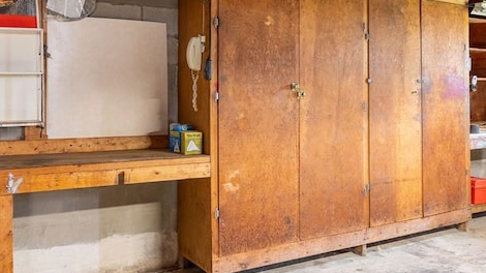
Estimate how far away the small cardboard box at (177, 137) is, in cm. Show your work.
Edge pixels: (179, 123), (179, 153)
Real span: about 20.8 cm
Span in pixels = 153 - 123 = 30 px
Focal length: about 500 px
Depth = focal length * real span / span in pixels = 500 * 20.8 / 30 = 346.7 cm
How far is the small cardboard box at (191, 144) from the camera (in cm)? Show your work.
Edge pixels: (192, 130), (192, 155)
Real span: about 16.6 cm
Span in pixels = 155 - 130 = 25 px
Depth = focal length * real span / span in pixels = 500 * 16.6 / 25 = 332.0 cm
